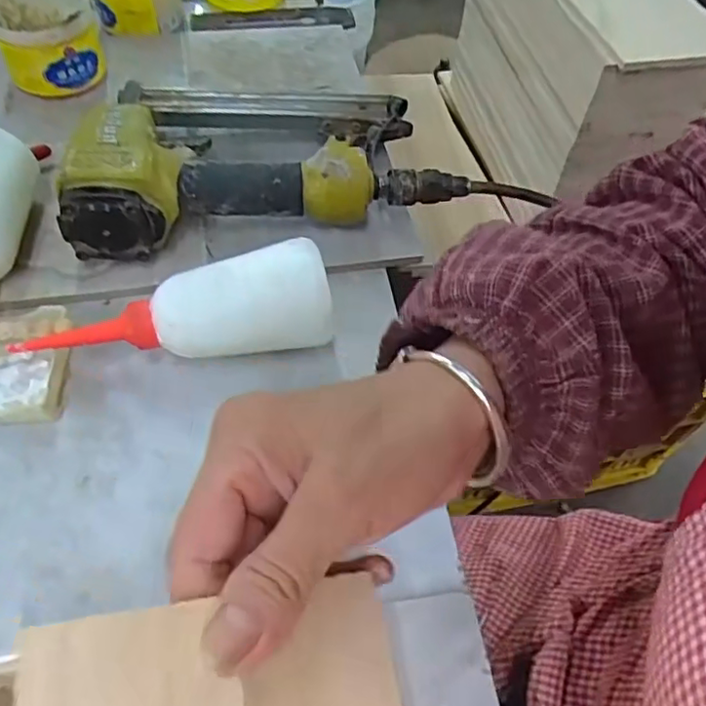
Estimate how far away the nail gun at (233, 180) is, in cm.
44.8
